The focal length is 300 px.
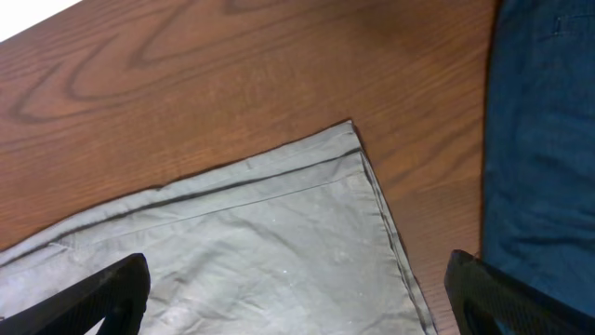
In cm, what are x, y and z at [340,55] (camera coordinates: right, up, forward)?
(4.7, 11.4, 30.9)

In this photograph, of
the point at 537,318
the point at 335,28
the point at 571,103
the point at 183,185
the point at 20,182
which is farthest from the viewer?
the point at 20,182

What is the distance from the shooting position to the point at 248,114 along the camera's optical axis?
1.086 feet

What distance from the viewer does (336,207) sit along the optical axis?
1.018ft

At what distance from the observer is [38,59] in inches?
15.55

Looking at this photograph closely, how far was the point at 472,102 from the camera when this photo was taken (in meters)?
0.282

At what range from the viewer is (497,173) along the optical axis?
0.889 feet

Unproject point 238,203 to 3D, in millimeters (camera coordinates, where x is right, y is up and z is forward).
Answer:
(-62, -41, 335)

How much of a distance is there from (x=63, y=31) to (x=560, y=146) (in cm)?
56.4

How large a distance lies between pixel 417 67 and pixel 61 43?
0.437m

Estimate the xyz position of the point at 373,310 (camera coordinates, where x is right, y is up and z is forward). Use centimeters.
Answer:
(7.9, -14.5, 30.2)

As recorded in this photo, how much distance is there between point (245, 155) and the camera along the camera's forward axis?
33.2cm

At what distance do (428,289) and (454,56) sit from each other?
226mm

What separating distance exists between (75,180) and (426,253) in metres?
0.424

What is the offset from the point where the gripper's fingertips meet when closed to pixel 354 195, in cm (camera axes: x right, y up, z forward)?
(6.1, 0.5, 21.1)

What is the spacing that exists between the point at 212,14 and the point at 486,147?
0.318 meters

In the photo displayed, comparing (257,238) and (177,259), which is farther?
(177,259)

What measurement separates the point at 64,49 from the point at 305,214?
37.5 cm

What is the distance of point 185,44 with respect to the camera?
0.347 metres

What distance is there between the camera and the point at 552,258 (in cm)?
25.8

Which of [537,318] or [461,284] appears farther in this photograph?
[461,284]

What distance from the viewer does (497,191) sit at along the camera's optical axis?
271mm

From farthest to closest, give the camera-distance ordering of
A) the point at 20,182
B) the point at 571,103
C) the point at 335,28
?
the point at 20,182 → the point at 335,28 → the point at 571,103

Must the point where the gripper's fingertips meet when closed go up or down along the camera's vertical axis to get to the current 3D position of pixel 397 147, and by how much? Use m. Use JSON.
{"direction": "up", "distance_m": 0.053}

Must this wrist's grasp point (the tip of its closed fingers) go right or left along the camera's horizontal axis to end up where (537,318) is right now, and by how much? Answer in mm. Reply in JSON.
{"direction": "right", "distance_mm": 50}

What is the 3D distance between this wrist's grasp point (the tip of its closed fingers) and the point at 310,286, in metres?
0.240

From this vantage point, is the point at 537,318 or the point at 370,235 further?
the point at 370,235
